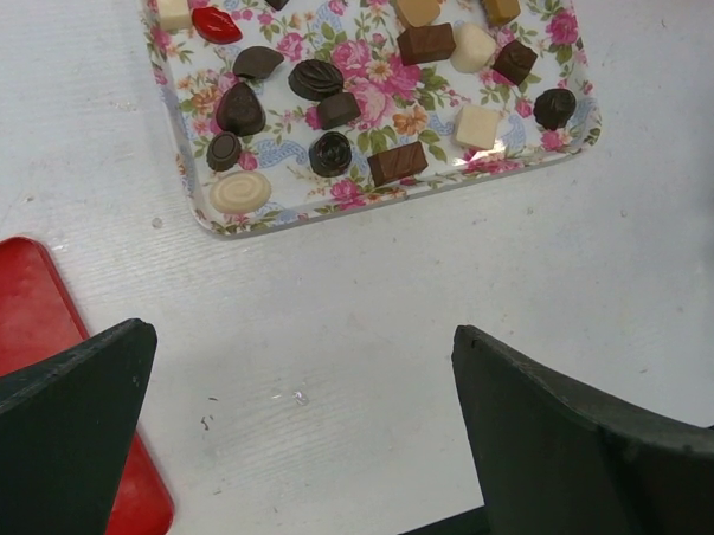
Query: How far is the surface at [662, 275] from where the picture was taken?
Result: around 40.8 centimeters
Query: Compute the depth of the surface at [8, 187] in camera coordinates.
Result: around 29.4 centimeters
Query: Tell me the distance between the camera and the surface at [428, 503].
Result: around 35.1 centimeters
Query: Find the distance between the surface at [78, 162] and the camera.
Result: around 30.5 centimeters
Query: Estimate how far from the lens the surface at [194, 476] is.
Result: around 31.3 centimeters
